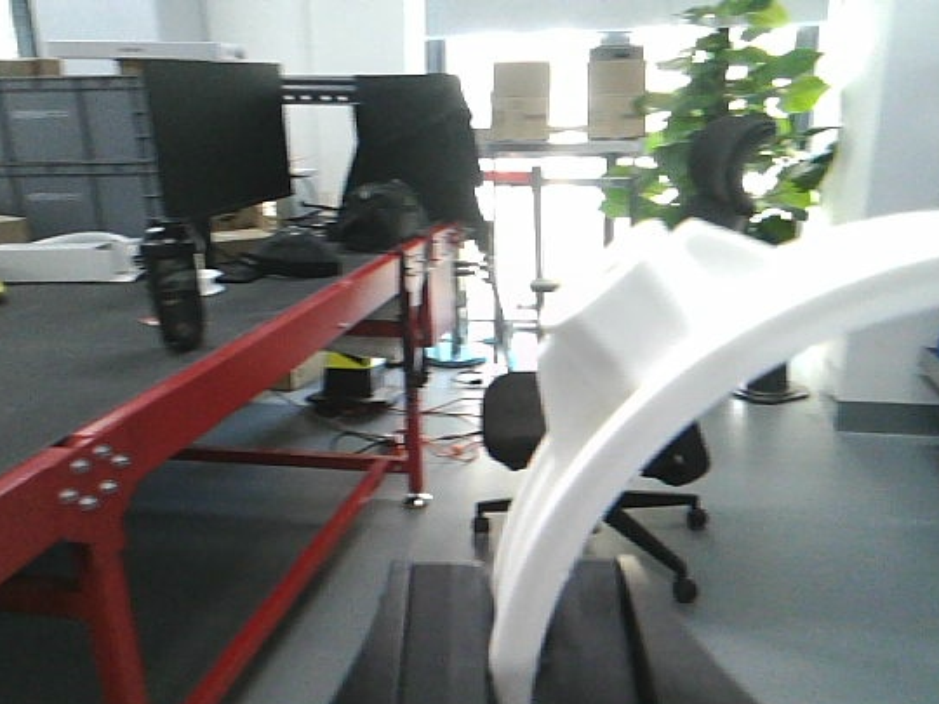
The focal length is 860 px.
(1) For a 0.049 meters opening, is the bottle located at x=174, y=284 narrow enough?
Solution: no
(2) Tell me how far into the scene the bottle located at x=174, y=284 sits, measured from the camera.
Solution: Around 55.0 inches.
